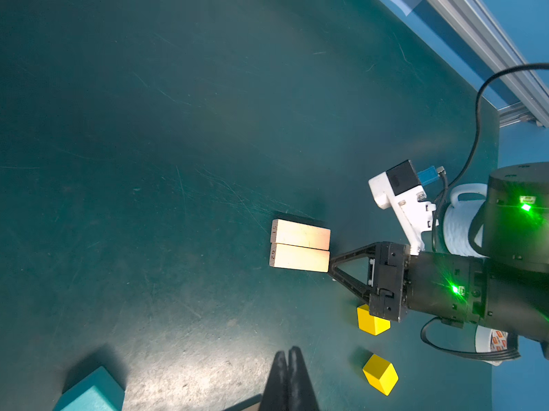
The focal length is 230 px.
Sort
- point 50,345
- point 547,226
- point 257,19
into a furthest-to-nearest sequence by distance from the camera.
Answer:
1. point 257,19
2. point 50,345
3. point 547,226

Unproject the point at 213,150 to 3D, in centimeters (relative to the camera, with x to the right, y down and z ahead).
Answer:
(-6.1, -5.0, 24.3)

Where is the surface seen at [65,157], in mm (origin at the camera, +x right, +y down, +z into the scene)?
(-161, -34, 192)

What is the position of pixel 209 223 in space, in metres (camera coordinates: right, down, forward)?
(-0.064, 0.019, 0.234)

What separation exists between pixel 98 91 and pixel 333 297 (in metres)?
0.313

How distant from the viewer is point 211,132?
0.244 metres

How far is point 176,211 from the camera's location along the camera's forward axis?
0.222 m

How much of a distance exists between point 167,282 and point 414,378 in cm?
42.0

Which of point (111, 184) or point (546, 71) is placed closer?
point (111, 184)

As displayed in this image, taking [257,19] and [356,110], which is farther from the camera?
[356,110]

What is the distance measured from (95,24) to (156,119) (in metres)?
0.078

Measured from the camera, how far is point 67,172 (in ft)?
0.628

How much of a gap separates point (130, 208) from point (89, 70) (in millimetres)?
107

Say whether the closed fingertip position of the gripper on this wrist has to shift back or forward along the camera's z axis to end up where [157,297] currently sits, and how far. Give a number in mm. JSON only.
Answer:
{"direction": "forward", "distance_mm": 118}

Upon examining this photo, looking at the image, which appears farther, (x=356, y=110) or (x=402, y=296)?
(x=356, y=110)

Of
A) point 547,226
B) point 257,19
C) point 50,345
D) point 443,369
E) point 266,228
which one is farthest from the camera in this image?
point 443,369

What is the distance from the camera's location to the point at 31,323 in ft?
0.563

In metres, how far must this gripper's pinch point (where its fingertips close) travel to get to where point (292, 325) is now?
0.191

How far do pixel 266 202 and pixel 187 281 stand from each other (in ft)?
0.363

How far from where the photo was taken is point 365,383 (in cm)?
30.6

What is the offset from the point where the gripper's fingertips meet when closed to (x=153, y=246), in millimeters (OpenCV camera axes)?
(-112, -24, 122)

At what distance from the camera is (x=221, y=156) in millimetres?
246

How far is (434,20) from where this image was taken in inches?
15.79

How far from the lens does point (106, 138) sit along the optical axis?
0.205 m

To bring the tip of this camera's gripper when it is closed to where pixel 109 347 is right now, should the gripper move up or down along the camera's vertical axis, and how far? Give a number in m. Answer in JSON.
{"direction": "down", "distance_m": 0.050}

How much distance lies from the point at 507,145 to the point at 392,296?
0.662 metres

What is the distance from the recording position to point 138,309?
200 millimetres
